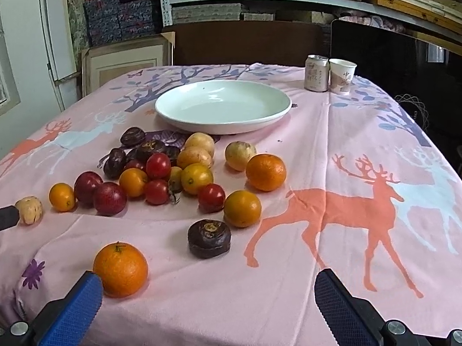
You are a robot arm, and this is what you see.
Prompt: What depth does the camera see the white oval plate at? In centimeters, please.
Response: 51.5 cm

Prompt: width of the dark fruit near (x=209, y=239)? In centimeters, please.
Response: 3.9 cm

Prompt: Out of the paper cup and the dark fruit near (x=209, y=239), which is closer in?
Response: the dark fruit

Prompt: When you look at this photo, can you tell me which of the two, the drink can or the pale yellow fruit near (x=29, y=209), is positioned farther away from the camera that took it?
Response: the drink can

